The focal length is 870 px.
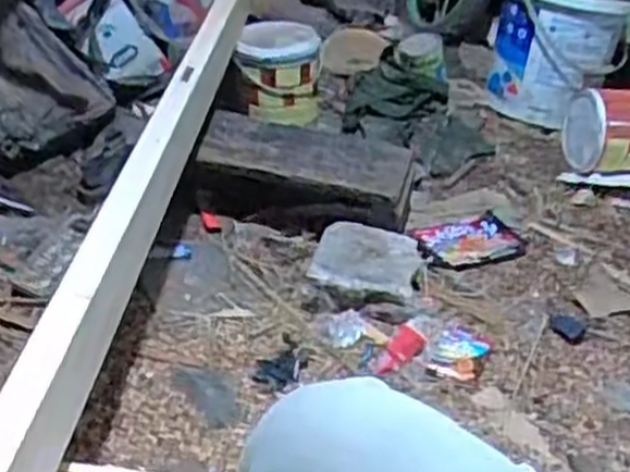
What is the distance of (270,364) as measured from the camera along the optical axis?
4.277 ft

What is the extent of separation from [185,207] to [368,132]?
0.45 meters

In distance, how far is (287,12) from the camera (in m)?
2.19

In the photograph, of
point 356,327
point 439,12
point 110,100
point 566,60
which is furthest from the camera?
point 439,12

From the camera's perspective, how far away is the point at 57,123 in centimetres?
169.9

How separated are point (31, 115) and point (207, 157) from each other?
401mm

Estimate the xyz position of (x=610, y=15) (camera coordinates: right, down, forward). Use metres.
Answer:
(0.745, -0.555, 2.164)

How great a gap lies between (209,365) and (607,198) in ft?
3.25

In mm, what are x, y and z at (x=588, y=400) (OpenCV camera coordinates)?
(415, 251, 1308)

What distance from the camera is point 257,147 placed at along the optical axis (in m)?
1.56

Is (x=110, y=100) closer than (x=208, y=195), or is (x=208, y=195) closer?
(x=208, y=195)

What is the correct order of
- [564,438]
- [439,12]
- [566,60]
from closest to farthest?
[564,438]
[566,60]
[439,12]

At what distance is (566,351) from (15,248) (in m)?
0.92

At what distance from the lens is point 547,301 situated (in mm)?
1514

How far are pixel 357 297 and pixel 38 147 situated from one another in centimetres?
68.9

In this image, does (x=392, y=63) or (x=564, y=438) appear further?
(x=392, y=63)

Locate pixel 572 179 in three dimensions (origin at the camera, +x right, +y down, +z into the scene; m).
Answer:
(0.563, -0.122, 1.880)

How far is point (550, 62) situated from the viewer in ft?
6.80

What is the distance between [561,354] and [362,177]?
1.481 feet

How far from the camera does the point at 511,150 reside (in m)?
2.00

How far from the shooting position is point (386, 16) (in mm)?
2515

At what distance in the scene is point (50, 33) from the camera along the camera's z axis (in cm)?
171.6

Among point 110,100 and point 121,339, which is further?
point 110,100
